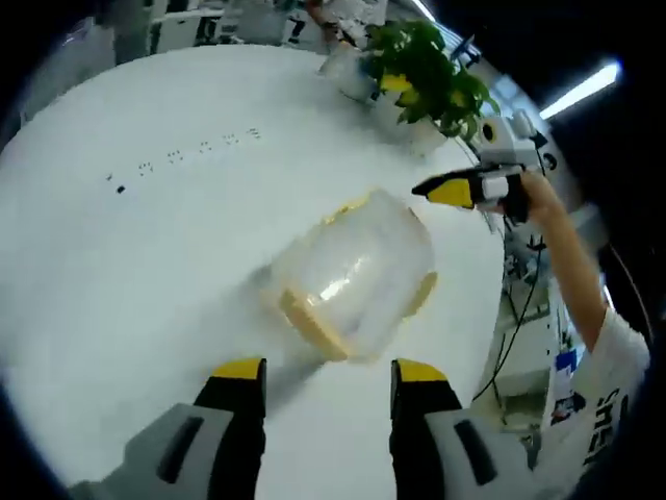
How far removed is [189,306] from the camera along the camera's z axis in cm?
16.5

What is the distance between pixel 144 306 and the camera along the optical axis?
0.141m

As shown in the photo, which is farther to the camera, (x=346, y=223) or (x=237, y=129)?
(x=237, y=129)

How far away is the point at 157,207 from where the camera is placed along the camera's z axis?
6.99 inches

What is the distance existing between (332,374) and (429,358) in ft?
0.527

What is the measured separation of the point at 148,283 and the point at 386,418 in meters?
0.295

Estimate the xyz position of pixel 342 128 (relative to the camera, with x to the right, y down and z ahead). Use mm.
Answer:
(27, -270, 401)

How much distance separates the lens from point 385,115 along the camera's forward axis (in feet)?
1.498

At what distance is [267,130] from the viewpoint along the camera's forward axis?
0.298m

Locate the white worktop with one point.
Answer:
(125, 270)

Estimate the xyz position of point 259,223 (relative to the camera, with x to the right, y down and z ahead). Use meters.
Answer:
(-0.077, -0.038, 0.232)

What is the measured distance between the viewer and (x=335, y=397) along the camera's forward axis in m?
0.194

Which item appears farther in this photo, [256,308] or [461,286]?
[461,286]

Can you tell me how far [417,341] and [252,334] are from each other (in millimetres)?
218

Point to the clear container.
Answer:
(353, 272)

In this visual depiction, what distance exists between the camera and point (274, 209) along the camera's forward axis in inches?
9.73

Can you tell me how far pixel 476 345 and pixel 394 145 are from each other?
500 millimetres

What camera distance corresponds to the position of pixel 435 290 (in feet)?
1.098
